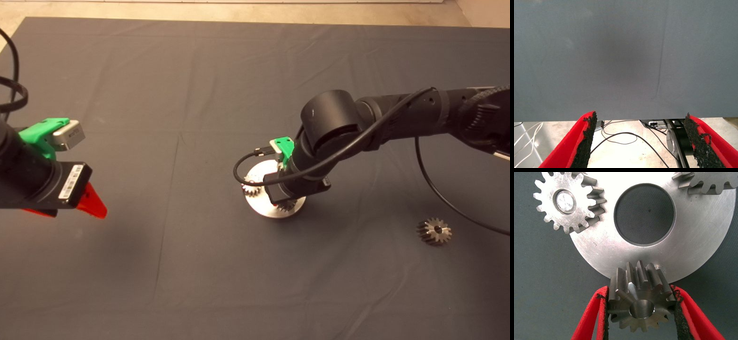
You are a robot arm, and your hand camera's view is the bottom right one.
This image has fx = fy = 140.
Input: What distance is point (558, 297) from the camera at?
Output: approx. 17.2 centimeters
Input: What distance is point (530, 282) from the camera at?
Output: approx. 16.8 centimeters
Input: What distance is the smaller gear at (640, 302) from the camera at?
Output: approx. 8.3 centimeters
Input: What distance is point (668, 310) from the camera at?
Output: approx. 8.4 centimeters
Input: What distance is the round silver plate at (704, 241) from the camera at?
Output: approx. 12.1 centimeters
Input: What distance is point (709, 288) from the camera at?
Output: approx. 14.6 centimeters
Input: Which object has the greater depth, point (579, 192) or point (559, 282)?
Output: point (559, 282)
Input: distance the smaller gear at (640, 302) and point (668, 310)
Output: approx. 1.8 centimeters
